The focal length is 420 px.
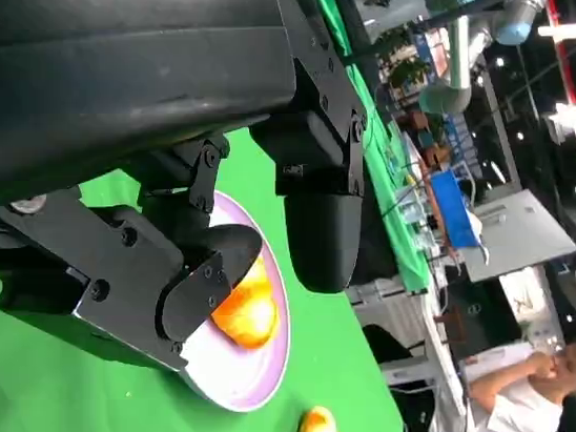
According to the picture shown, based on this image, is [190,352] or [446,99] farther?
[446,99]

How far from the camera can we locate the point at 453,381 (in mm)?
1313

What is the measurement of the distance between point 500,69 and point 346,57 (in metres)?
4.832

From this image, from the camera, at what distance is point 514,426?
4.850 feet

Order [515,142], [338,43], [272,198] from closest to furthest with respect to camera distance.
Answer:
[272,198], [338,43], [515,142]

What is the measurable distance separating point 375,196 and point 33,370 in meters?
0.945

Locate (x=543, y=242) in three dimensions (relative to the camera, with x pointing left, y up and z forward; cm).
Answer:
(-81.8, -8.4, 128.5)

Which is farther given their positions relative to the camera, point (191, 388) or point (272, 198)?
point (272, 198)

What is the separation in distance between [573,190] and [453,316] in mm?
4523

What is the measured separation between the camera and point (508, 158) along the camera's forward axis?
5014 millimetres

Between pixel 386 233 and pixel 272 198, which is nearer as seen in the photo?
pixel 272 198

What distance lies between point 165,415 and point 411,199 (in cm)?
95.6

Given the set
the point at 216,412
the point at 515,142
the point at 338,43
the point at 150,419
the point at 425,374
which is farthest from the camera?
the point at 515,142

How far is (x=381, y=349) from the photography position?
1.651 meters

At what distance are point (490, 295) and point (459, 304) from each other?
0.099 meters

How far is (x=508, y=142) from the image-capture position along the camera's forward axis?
196.49 inches

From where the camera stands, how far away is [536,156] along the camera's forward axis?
16.062 ft

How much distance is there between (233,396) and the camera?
13.73 inches

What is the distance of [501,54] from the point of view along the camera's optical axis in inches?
190.91

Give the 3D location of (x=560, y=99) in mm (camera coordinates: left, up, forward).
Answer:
(-3226, 1389, 4732)

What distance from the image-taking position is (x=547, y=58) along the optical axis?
4.673m

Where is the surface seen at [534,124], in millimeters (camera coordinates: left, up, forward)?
(-2983, 1114, 4866)

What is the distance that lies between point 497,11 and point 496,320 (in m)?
1.208
